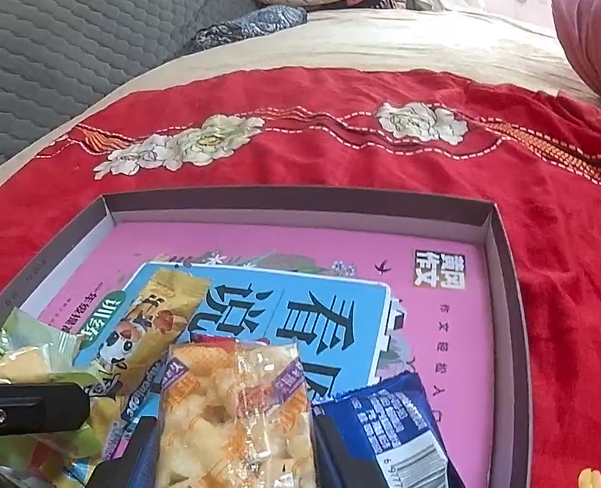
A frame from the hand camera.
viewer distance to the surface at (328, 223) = 26.4 centimetres.
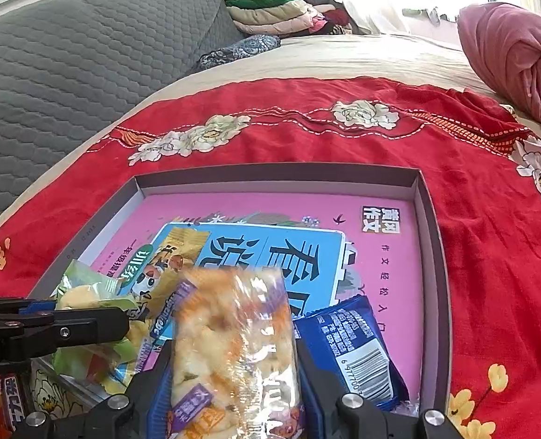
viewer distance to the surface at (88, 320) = 11.1 centimetres.
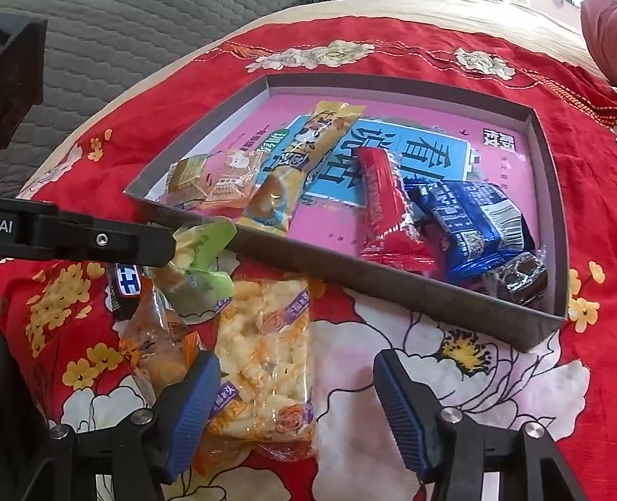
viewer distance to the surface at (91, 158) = 35.4 centimetres.
